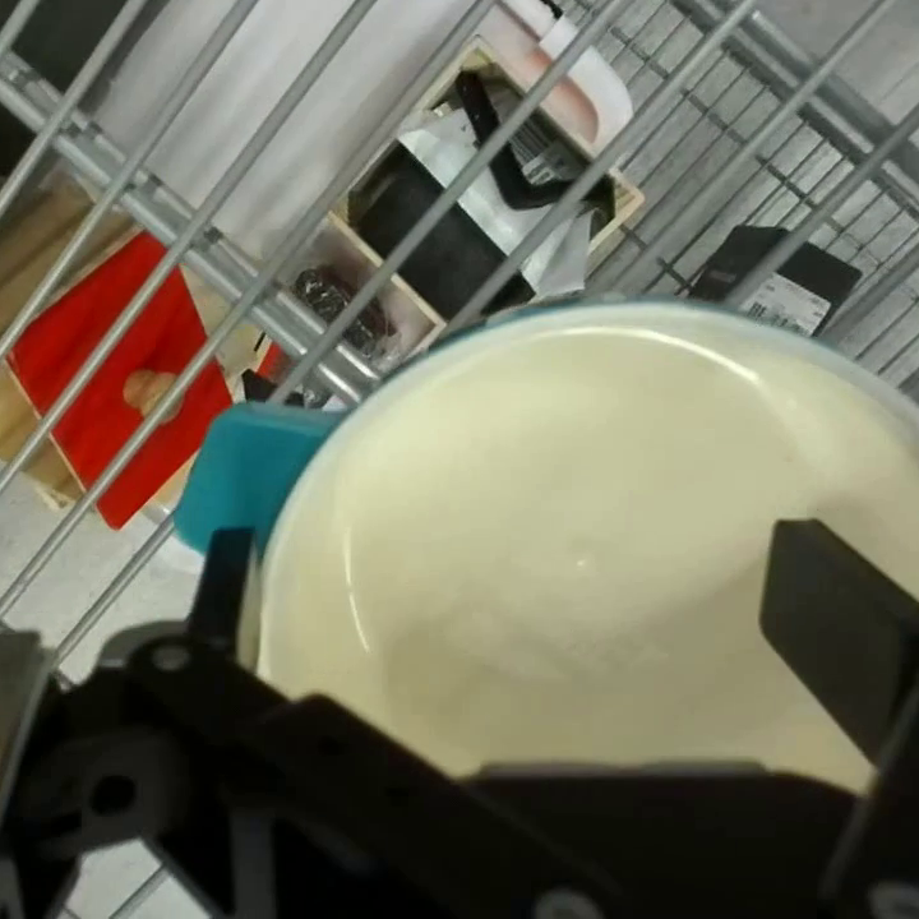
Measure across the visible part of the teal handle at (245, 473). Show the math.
Real size ≈ 3.1 cm
Opposite edges: (196, 552), (288, 406)
Size in pixels = sqrt((288 - 196)^2 + (552 - 406)^2) = 173 px
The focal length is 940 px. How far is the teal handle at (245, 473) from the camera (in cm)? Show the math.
Distance = focal length * real size / size in pixels = 940 * 3.1 / 173 = 16.8 cm
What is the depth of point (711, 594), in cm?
17.9
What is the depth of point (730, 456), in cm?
17.0
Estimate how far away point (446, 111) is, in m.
0.558
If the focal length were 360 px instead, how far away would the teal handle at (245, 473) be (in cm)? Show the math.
Distance = focal length * real size / size in pixels = 360 * 3.1 / 173 = 6.5 cm
